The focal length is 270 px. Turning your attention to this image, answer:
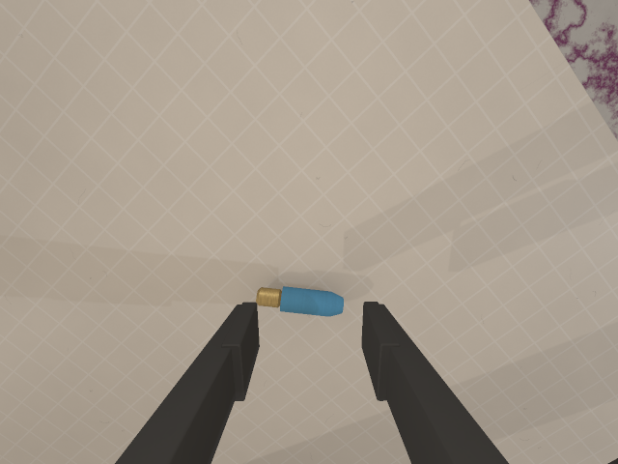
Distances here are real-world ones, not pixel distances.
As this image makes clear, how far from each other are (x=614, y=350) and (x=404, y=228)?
0.518 feet

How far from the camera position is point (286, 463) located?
0.191 meters

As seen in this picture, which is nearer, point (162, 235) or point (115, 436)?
point (162, 235)

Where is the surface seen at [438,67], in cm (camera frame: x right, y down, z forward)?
(6.4, -8.1, 13.0)

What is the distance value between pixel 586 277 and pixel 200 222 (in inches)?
8.88

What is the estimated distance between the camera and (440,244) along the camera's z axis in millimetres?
151

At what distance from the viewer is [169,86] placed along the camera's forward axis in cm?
13.3

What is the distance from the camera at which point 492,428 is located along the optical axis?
0.595ft

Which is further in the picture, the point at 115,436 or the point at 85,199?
the point at 115,436

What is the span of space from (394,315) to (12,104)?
0.237 metres

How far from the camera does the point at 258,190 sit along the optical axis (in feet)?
0.476

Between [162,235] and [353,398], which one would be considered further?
[353,398]

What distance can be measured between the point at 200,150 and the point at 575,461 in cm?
32.3

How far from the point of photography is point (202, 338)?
0.167 m

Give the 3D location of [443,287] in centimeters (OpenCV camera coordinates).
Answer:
(8.0, 3.3, 15.7)

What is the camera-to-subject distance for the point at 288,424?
0.182 metres

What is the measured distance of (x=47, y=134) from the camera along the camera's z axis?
0.458 feet
